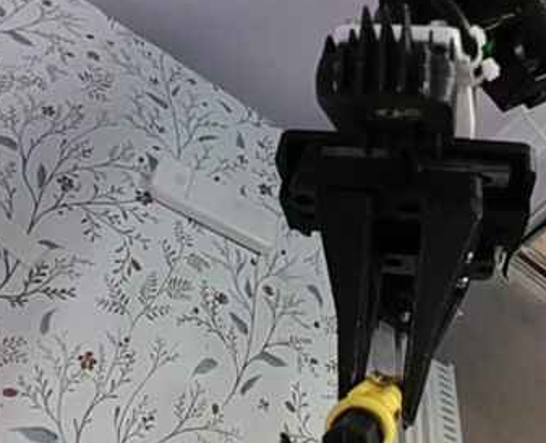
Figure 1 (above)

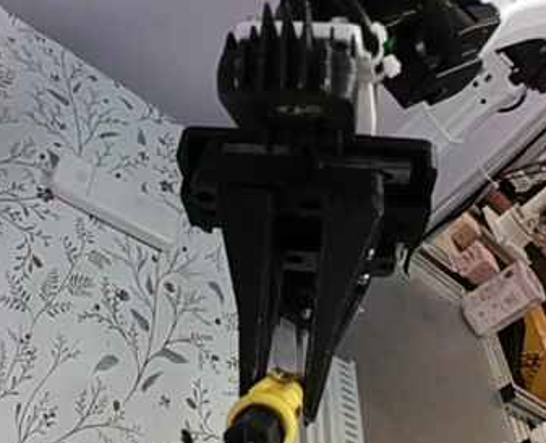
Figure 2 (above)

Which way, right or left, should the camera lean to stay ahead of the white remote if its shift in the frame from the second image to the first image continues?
right
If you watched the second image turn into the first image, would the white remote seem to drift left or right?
right
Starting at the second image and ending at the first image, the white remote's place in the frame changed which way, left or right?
right
